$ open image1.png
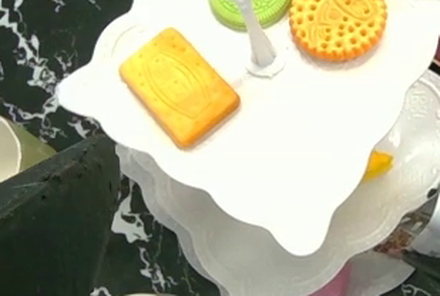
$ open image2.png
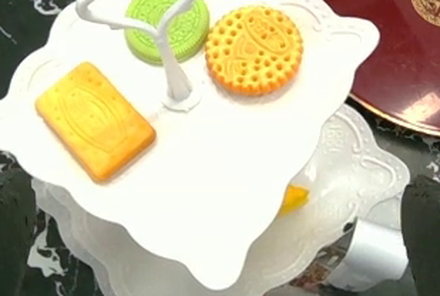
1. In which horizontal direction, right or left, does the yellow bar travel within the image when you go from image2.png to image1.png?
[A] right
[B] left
A
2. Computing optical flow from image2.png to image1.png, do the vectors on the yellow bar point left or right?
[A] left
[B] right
B
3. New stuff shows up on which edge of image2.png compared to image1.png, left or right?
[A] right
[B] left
A
